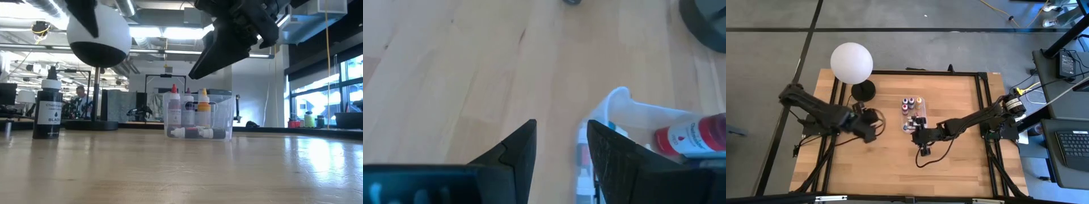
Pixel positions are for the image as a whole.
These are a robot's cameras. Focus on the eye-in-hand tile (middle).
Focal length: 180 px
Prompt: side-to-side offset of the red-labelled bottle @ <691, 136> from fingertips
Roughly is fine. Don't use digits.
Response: Right: one hundred forty-five millimetres.

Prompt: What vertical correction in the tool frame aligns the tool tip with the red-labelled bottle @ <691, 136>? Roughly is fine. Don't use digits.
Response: Down: forty-five millimetres.

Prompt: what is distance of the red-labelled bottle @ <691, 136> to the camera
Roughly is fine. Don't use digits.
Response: One hundred ninety-one millimetres.

